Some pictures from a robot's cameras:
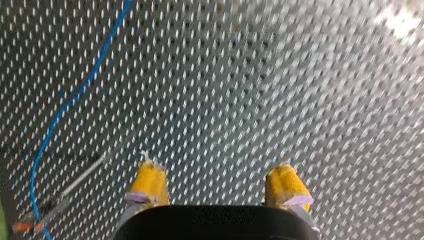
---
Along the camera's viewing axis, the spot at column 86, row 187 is 19.7 in out.
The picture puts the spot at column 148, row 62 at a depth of 16.0 in.
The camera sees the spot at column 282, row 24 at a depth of 14.2 in.
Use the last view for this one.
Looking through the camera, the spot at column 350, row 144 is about 15.8 in away.
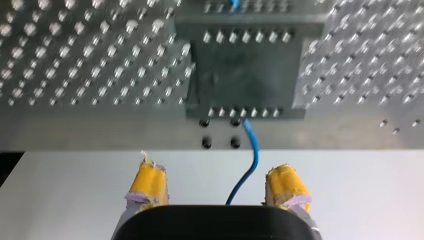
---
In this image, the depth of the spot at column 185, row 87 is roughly 10.4 in.
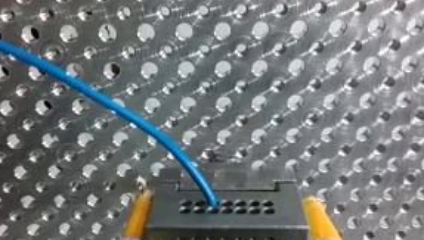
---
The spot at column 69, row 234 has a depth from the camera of 11.0 in.
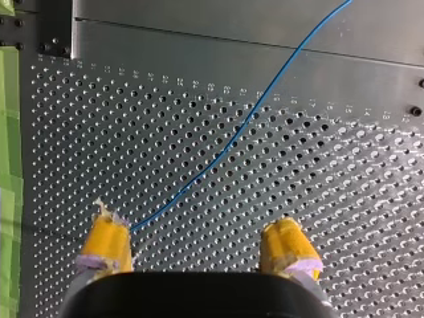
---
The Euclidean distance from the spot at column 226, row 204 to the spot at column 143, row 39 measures 9.2 in.
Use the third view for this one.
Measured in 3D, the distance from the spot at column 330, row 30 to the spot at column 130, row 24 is 4.1 in.
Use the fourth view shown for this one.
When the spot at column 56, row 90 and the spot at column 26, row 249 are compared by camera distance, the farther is the spot at column 26, row 249.
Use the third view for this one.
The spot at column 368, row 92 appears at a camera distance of 9.7 in.
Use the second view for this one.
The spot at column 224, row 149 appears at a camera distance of 12.3 in.
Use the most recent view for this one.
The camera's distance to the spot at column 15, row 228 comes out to 24.8 in.
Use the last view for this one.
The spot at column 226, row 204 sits 20.7 in from the camera.
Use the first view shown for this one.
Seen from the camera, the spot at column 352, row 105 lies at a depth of 15.0 in.
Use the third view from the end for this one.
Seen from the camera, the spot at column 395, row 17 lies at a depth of 8.6 in.
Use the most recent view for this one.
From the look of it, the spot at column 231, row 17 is 18.1 in from the camera.
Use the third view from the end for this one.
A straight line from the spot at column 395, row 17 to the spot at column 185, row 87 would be 6.6 in long.
